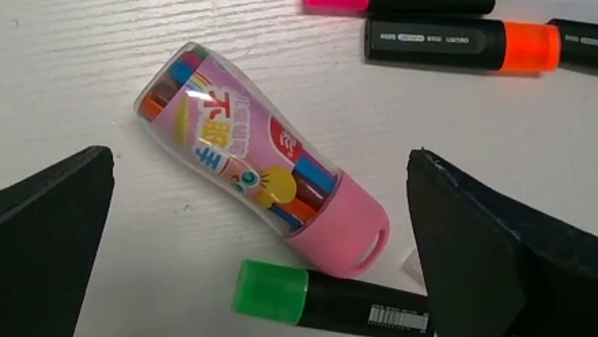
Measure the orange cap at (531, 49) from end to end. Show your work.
True span ≈ 2.6 cm
Endpoints: (530, 71), (533, 24)
Span in the image = √((533 − 530)² + (71 − 24)²) = 47 px
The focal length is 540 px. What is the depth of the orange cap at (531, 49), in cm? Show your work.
Distance = focal length × true span ÷ span in the image = 540 × 2.6 ÷ 47 = 29.9 cm
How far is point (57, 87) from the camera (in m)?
0.262
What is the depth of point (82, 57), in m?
0.264
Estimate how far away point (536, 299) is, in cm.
7.5
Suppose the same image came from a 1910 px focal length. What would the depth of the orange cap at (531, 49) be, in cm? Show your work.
Distance = focal length × true span ÷ span in the image = 1910 × 2.6 ÷ 47 = 105.7 cm
